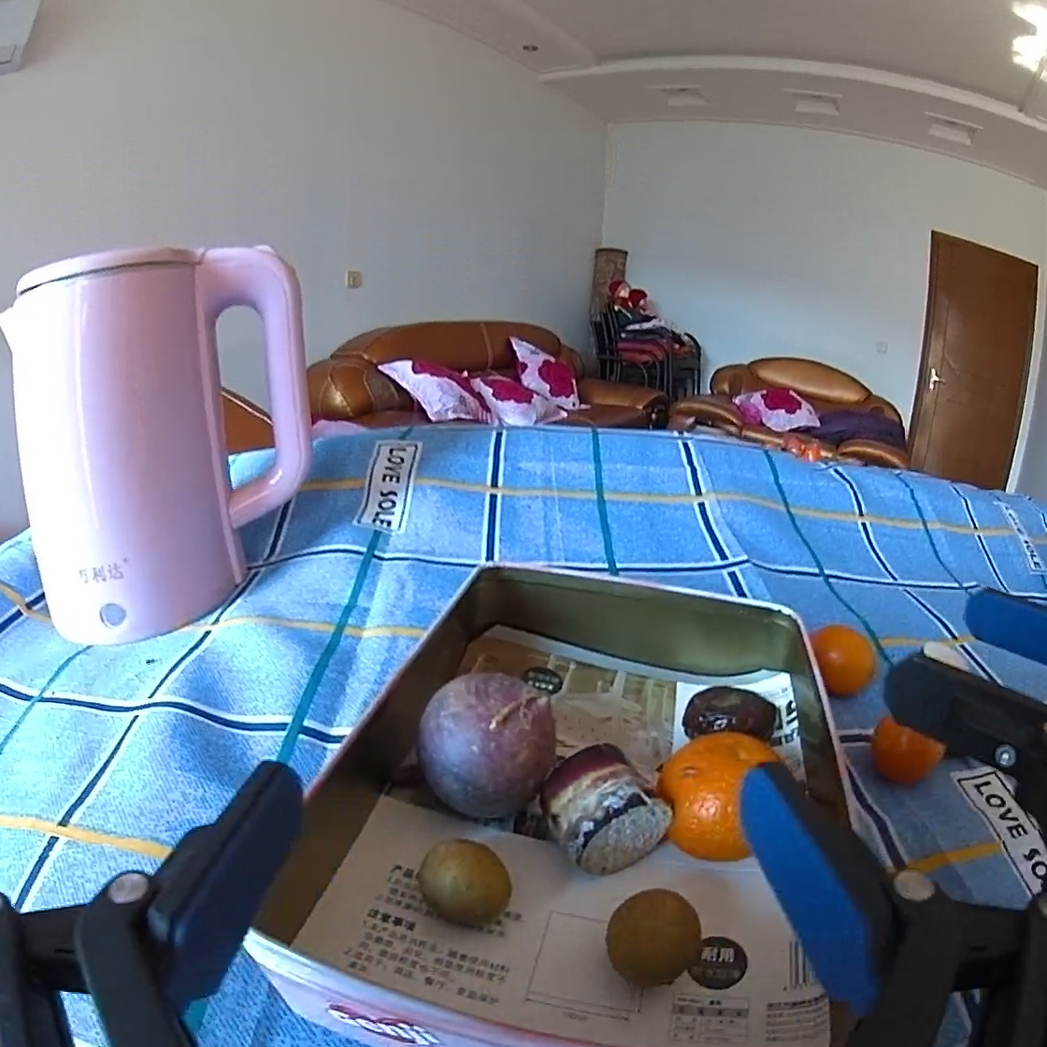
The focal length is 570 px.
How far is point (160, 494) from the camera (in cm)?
26.4
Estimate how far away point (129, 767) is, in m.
0.18
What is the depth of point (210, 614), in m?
0.30
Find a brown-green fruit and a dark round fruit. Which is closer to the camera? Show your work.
Brown-green fruit: pixel (656, 928), depth ~ 12.8 cm
Dark round fruit: pixel (485, 743), depth ~ 16.5 cm
Comparison: 12.8 < 16.5
Closer to the camera: brown-green fruit
